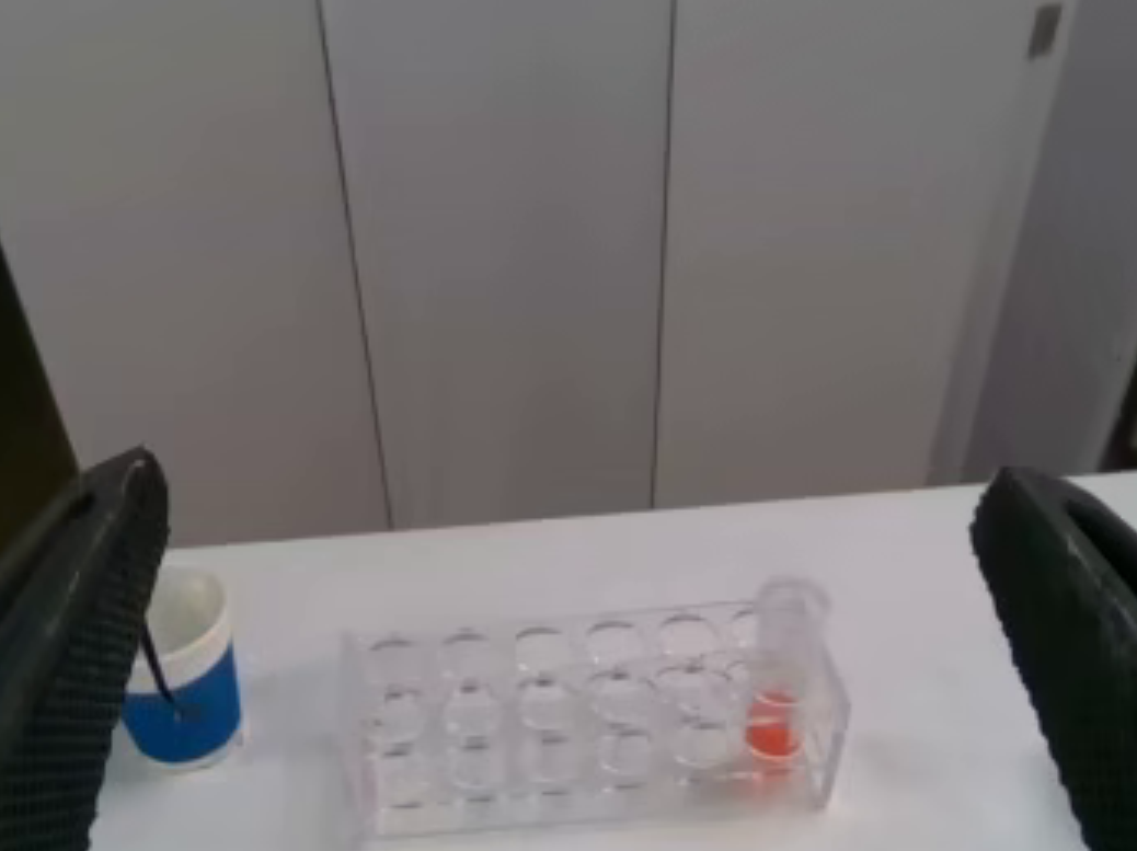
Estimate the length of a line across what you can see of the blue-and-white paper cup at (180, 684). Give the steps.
Physical size ≈ 10.4 cm
Endpoints: (180, 570), (180, 767)
Size in pixels = 767 − 570 = 197 px
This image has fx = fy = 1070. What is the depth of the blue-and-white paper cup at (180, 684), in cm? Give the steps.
Distance from the camera = focal length × physical size / size in pixels = 1070 × 10.4 / 197 = 56.5 cm
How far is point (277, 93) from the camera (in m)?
1.189
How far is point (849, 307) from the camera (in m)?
1.231
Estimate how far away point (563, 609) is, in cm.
64.8
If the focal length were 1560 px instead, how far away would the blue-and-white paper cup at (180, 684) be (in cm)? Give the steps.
Distance from the camera = focal length × physical size / size in pixels = 1560 × 10.4 / 197 = 82.4 cm
